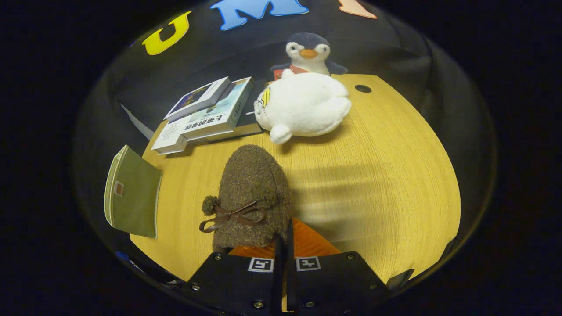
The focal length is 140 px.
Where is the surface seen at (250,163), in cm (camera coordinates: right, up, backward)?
(-3.5, 0.0, -14.1)

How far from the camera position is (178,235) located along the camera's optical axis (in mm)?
236

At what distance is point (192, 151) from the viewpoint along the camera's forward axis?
364 millimetres

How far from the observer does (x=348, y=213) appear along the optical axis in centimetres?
20.6

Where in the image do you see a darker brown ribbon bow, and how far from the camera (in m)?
[232, 216], 0.109 m

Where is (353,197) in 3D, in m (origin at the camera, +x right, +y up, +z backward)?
(0.113, -0.066, -0.218)

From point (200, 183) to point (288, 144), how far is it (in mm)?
230

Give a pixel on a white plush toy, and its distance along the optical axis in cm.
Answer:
[305, 107], 21.7 cm

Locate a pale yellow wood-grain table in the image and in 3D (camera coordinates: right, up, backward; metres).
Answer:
(386, 175), at (0.187, -0.026, -0.220)

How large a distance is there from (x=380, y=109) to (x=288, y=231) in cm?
39.6

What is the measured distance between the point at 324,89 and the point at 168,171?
49.5 cm

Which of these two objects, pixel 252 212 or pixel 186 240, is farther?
pixel 186 240

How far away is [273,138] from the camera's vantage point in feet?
0.823

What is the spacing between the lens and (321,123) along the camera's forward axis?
0.752 feet

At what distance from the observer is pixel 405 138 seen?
0.247 meters

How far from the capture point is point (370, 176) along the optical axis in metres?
0.228

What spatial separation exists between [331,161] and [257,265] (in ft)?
0.769

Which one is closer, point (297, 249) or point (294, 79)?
point (297, 249)

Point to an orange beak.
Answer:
(308, 52)

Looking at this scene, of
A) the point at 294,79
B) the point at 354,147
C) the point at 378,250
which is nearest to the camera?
the point at 378,250

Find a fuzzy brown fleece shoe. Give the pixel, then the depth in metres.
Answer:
(252, 195), 0.120 metres

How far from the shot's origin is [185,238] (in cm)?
22.9
